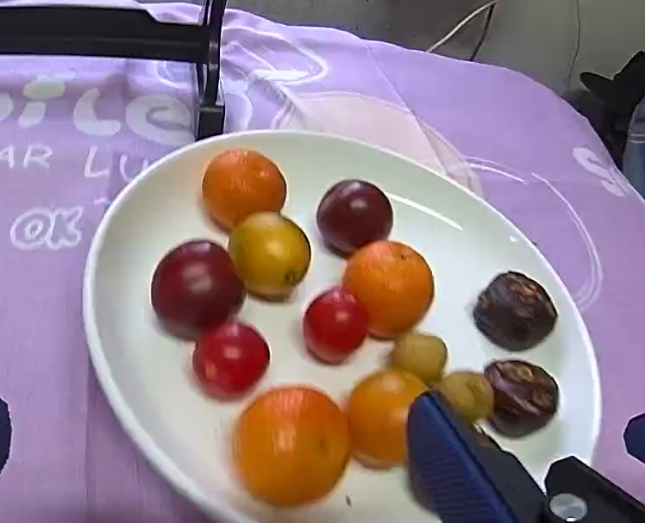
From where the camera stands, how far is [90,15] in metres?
0.328

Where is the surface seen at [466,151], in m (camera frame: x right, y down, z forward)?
(0.119, -0.087, 0.413)

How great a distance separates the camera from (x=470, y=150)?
0.414 meters

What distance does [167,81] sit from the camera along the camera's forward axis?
1.246 feet

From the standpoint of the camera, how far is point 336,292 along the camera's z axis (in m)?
0.228

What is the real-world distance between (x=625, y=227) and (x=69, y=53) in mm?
476

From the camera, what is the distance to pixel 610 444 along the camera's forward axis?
0.837 feet

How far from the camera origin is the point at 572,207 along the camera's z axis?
0.405m

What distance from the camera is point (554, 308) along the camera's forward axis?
277mm

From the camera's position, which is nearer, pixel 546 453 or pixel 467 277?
pixel 546 453

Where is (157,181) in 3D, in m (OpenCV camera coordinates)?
(-0.081, -0.040, 0.251)

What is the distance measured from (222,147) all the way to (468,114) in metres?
0.268

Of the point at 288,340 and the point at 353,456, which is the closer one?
the point at 353,456

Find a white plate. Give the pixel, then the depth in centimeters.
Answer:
(129, 360), 18.9 centimeters

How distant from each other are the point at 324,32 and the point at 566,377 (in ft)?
1.307

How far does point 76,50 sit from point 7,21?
0.059m

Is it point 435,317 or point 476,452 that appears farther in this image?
point 435,317

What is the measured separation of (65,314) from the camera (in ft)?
0.700
